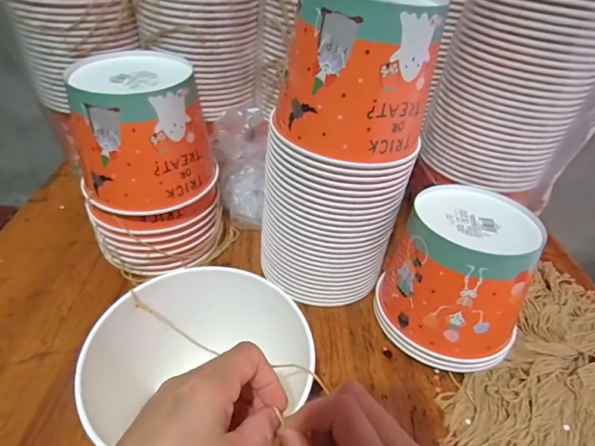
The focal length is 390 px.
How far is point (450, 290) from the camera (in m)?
0.38
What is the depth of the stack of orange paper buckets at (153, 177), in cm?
49.1
